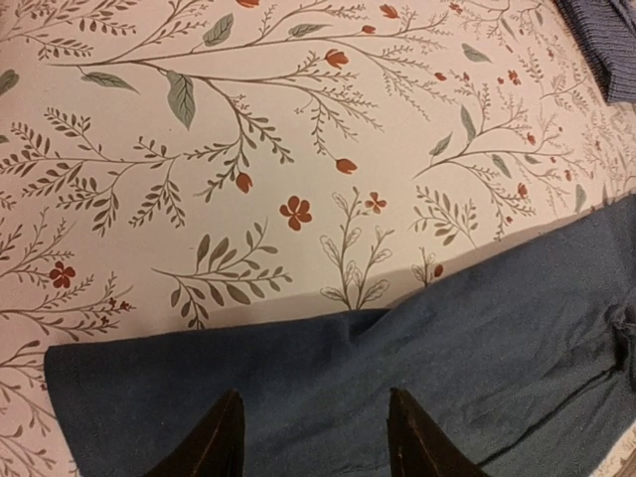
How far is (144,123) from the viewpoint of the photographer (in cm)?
16.0

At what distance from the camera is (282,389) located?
0.14m

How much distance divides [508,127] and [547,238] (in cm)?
9.2

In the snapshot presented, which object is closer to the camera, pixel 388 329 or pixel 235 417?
pixel 235 417

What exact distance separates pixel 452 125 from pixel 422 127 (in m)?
0.03

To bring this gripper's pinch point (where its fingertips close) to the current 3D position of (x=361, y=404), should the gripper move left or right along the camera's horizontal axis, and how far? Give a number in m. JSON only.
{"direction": "right", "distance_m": 0.024}

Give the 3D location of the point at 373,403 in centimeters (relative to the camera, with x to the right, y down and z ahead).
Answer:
(3.1, 9.1, 16.5)

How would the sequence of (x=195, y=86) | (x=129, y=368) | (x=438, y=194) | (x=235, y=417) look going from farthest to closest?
1. (x=438, y=194)
2. (x=195, y=86)
3. (x=129, y=368)
4. (x=235, y=417)

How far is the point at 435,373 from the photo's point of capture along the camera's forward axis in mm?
178

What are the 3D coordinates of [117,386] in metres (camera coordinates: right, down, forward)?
(-0.096, 0.074, 0.135)

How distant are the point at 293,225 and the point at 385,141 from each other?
76 mm

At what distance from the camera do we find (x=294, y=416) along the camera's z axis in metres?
0.15

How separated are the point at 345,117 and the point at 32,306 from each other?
20.4 centimetres

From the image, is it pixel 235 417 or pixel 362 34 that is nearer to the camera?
pixel 235 417

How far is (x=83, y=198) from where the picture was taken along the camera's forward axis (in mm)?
146

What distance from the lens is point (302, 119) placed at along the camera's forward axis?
0.18 m

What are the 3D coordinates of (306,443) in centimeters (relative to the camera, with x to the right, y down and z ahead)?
(-0.4, 10.9, 15.3)

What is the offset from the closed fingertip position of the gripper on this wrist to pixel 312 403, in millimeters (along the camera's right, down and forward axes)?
(-2, 34, 64)

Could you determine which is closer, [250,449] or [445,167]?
[250,449]

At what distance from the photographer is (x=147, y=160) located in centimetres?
15.8

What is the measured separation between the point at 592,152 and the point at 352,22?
28.0 cm

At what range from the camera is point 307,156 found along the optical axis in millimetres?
181

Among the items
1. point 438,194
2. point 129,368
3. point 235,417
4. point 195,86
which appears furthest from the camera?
point 438,194

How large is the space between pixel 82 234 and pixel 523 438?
317 millimetres

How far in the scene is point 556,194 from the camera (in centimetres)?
23.4

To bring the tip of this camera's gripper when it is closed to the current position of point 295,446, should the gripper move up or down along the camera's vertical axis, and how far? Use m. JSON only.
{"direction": "down", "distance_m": 0.058}

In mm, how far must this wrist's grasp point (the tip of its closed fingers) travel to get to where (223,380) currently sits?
64
